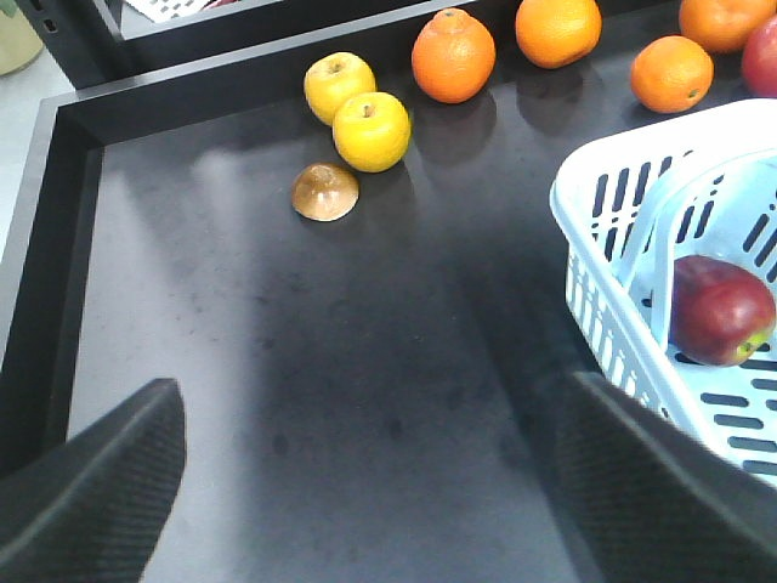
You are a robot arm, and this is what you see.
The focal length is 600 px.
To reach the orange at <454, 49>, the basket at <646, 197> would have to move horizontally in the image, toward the left.
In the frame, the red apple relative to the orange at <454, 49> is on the right.
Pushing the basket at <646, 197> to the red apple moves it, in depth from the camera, farther
